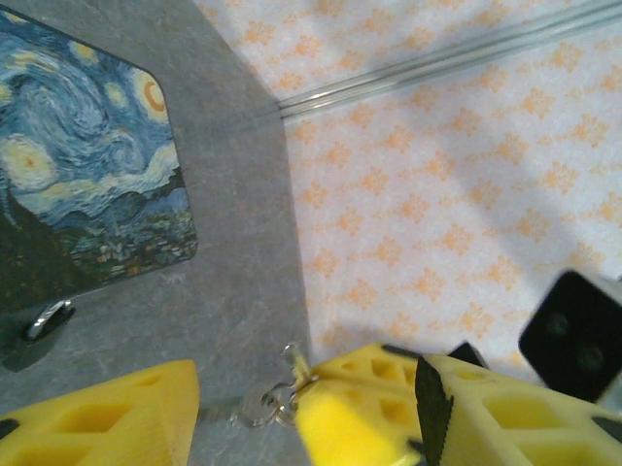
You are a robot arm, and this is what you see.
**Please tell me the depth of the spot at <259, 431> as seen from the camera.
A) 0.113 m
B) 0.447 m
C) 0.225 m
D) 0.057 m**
B) 0.447 m

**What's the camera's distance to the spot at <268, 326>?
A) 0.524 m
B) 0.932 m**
A) 0.524 m

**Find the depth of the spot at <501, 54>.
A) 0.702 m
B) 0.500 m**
A) 0.702 m

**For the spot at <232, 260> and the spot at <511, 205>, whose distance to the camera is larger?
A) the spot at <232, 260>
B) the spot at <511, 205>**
B) the spot at <511, 205>

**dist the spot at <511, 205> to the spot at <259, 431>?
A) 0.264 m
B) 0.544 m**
B) 0.544 m

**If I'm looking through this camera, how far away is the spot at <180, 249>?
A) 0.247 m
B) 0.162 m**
A) 0.247 m

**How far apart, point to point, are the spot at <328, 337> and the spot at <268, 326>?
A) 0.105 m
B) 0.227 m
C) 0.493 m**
B) 0.227 m

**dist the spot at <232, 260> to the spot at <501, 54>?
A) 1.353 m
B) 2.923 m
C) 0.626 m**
C) 0.626 m

